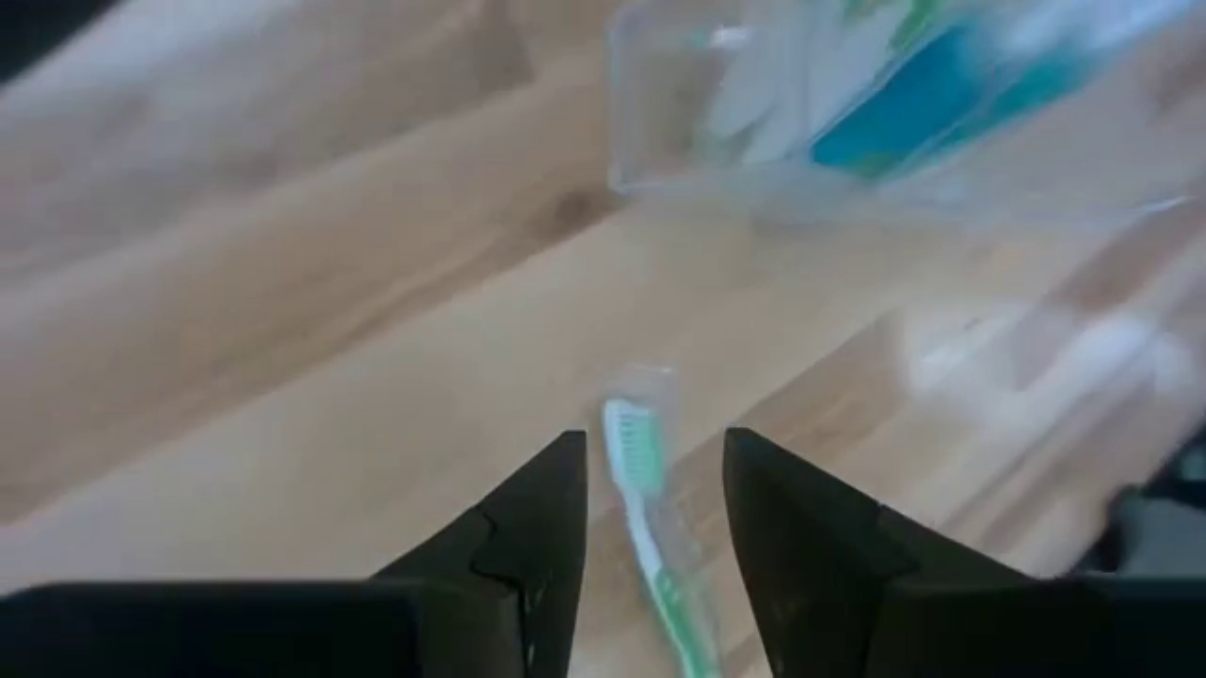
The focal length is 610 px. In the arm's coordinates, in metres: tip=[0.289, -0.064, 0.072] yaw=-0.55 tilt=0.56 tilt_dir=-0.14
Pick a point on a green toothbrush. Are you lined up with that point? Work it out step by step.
Green toothbrush: pixel (637, 451)
Spot straight below the gripper: (504, 378)
Gap right in the image ≈ 0.047 m
Gap up in the image ≈ -0.029 m
Image right, in the arm's axes = (cos(yaw), sin(yaw)) = (cos(-0.55), sin(-0.55)) = (0.853, -0.523)
Image up, in the arm's axes = (-sin(yaw), cos(yaw)) = (0.523, 0.853)
Move = gap right × image right + gap up × image up = 0.047 × (0.853, -0.523) + (-0.029) × (0.523, 0.853) = (0.025, -0.049) m
Goal = tip + move = (0.289, -0.064) + (0.025, -0.049) = (0.314, -0.113) m
Distance to move = √(0.025² + (-0.049)²) = 0.055 m
Lined up (within 0.02 m)? 0.055 ≥ 0.02, so no
